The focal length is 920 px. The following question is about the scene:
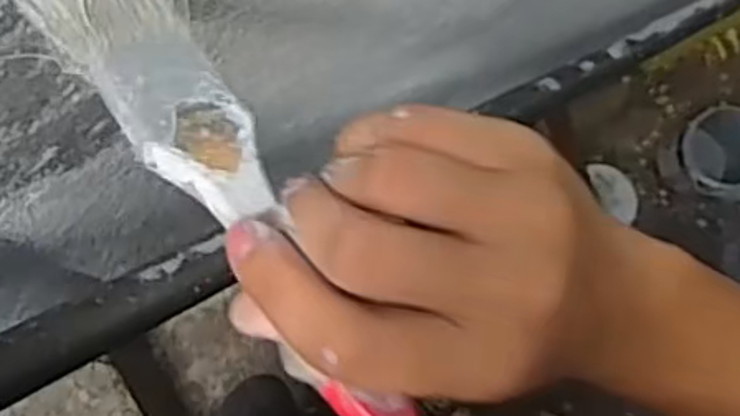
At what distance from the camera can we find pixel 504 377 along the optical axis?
243 mm

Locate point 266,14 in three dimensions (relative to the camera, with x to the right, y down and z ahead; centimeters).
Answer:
(-4.8, -9.0, 42.8)

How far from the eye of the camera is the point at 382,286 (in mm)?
232

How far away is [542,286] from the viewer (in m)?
0.24

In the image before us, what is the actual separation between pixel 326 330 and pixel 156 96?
89mm

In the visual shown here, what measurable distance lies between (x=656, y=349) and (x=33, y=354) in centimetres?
25.9

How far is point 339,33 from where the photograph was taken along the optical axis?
530mm

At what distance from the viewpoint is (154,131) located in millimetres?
261

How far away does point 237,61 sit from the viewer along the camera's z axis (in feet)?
1.52

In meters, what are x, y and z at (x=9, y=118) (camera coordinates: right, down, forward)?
(-0.142, -0.036, 0.348)

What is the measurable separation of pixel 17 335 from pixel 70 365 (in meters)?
0.03

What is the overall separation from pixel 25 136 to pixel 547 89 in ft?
1.65

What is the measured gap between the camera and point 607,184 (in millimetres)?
2107

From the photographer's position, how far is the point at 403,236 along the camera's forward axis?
235mm

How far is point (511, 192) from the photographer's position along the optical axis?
0.807 feet

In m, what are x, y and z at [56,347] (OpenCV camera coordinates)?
(-0.144, 0.064, 0.409)
